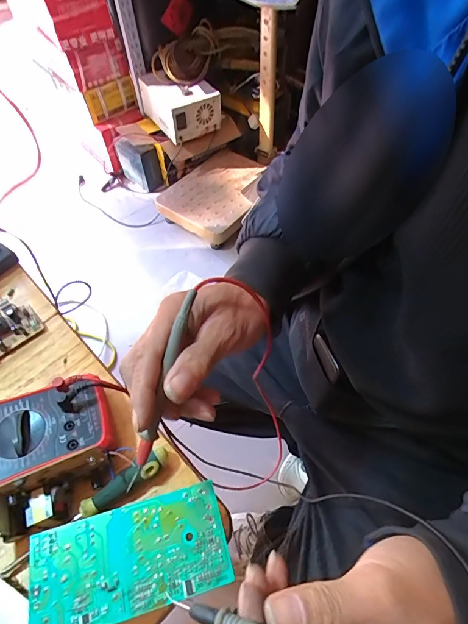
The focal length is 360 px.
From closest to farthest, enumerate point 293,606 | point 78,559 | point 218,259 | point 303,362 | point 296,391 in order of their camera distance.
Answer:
point 293,606 < point 78,559 < point 303,362 < point 296,391 < point 218,259

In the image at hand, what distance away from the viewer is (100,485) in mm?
342

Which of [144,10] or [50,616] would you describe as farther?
[144,10]

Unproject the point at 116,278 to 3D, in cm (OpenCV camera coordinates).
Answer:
(-40.7, -11.5, 125.7)

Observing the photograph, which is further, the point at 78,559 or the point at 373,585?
the point at 78,559

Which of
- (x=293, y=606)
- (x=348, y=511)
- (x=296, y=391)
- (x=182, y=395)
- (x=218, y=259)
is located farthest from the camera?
(x=218, y=259)

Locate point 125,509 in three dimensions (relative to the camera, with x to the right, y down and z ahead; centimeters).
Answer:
(-8.8, 16.0, 29.5)

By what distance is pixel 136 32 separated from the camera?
131.5 centimetres

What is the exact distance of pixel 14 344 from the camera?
0.432m

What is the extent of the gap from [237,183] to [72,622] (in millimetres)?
1280

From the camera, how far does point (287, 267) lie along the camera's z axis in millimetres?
335

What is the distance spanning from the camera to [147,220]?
4.518ft

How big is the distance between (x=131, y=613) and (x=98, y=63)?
1527mm

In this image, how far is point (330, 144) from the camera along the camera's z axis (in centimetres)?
24.4

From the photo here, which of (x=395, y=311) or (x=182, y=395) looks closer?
(x=182, y=395)

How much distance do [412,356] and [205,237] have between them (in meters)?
1.049

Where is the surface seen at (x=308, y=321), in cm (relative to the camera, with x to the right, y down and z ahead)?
(9.7, 1.2, 47.3)

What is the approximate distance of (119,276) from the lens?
126.0 centimetres

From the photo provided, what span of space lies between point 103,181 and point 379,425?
4.811 feet

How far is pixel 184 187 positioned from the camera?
4.403 ft

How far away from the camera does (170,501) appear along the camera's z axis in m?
0.298

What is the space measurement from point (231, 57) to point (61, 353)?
1.319 metres

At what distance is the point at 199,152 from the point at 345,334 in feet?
4.007
